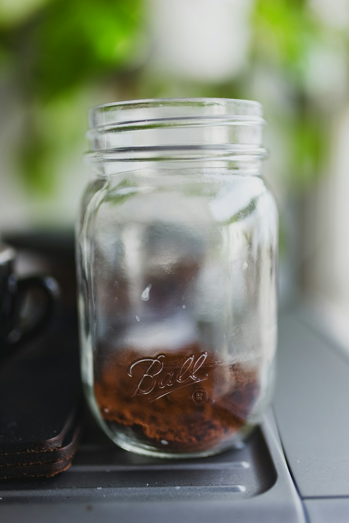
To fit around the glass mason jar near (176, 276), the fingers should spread 9.3 cm.
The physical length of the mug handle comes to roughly 4.2 cm.
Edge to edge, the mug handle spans 2.3 cm.
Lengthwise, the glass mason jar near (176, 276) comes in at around 17.1 cm.
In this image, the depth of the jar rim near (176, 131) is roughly 34.8 cm.
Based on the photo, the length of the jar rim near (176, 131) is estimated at 8.3 cm.
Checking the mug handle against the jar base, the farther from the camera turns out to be the mug handle.
